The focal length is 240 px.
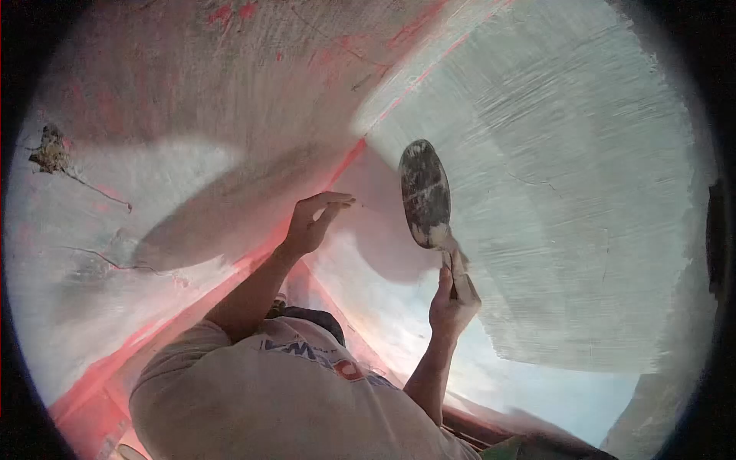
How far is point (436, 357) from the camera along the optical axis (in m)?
0.372

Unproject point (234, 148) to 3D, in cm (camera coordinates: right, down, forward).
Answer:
(-11.6, -8.1, 17.5)

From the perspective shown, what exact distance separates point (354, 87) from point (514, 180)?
0.226 meters

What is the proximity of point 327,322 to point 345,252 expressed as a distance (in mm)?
304

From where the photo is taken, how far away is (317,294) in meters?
1.485

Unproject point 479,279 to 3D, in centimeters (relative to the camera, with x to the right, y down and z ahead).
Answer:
(21.8, 7.7, 41.1)

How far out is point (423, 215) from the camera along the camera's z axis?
363 millimetres

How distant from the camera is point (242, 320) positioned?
0.369 meters

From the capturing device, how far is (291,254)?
39.6 centimetres

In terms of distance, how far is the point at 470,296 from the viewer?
0.345 m

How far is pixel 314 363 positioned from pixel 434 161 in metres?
0.319

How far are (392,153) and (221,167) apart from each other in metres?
0.297

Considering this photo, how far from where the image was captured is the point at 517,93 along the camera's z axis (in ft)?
0.610

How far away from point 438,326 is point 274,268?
0.301 meters

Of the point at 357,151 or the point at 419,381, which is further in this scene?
the point at 357,151

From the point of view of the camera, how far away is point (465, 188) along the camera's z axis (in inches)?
12.93

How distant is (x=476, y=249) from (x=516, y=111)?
0.803 feet

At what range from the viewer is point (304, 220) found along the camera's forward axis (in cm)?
39.8

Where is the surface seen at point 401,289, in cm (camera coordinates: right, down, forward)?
(11.1, 15.5, 71.7)
